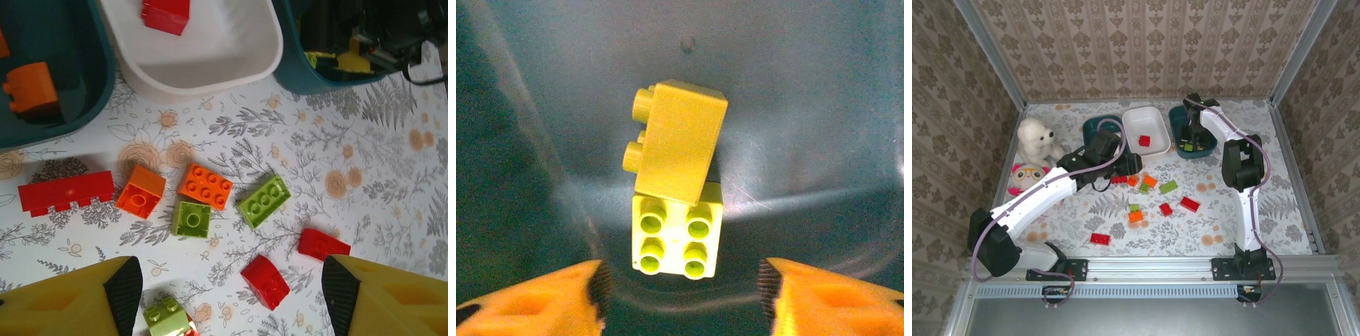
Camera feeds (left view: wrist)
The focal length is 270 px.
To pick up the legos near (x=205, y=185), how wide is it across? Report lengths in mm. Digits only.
32
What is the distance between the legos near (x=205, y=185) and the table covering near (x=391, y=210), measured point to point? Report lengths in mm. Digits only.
319
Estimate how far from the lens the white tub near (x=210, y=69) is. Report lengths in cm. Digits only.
30.6
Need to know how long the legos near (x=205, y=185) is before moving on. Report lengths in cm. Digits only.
5.0
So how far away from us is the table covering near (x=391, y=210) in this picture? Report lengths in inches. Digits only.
16.5
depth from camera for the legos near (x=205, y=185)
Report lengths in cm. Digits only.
26.9
